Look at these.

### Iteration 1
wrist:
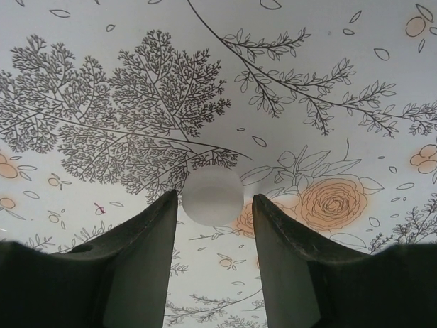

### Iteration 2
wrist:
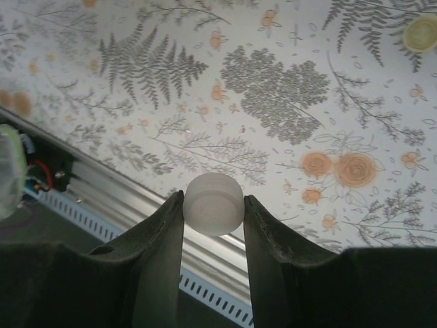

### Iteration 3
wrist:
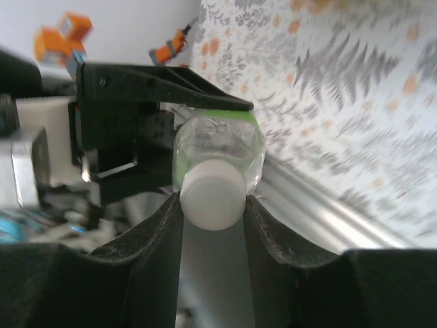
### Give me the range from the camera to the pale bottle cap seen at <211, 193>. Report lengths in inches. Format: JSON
{"value_in": 5.1}

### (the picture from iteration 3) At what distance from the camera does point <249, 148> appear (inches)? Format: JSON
{"value_in": 6.7}

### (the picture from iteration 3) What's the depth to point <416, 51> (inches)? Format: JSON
{"value_in": 12.1}

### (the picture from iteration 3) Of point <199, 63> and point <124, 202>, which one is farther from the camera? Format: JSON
{"value": "point <124, 202>"}

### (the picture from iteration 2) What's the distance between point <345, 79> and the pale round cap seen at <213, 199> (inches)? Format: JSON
{"value_in": 8.8}

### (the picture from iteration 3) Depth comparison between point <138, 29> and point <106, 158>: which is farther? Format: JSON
{"value": "point <138, 29>"}

